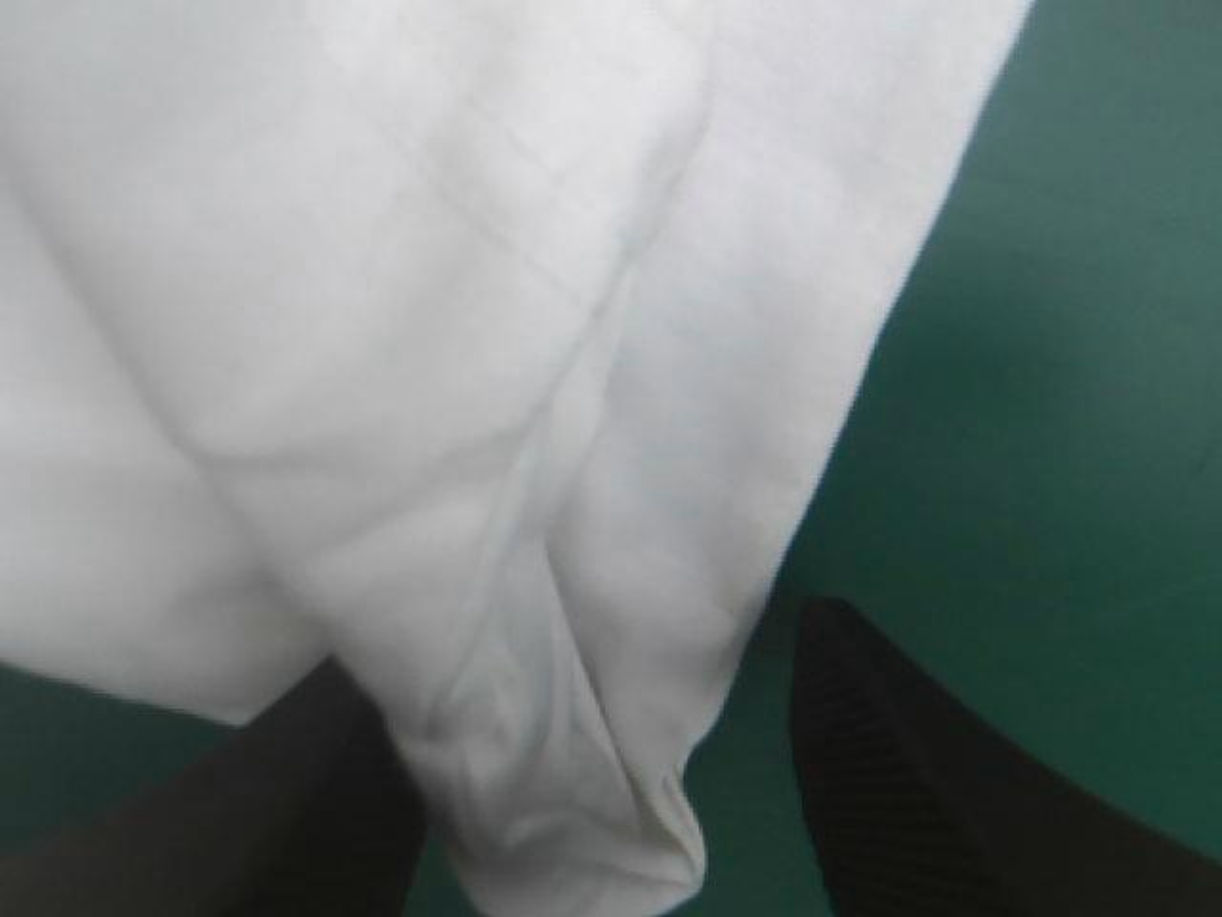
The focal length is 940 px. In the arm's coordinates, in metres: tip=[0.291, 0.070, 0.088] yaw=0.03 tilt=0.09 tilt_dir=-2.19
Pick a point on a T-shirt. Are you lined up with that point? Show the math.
T-shirt: pixel (575, 805)
Where the gripper would land: (620, 648)
Gap right in the image ≈ -0.005 m
Gap up in the image ≈ -0.020 m
Image right, in the arm's axes = (cos(yaw), sin(yaw)) = (cos(0.03), sin(0.03)) = (1.000, 0.030)
Image up, in the arm's axes = (-sin(yaw), cos(yaw)) = (-0.030, 1.000)
Move = gap right × image right + gap up × image up = -0.005 × (1.000, 0.030) + (-0.020) × (-0.030, 1.000) = (-0.004, -0.020) m
Goal = tip + move = (0.291, 0.070) + (-0.004, -0.020) = (0.287, 0.050) m
Length of the move = √((-0.004)² + (-0.020)²) = 0.02040 m
Lined up (within 0.02 m)? 0.02040 ≥ 0.02, so no
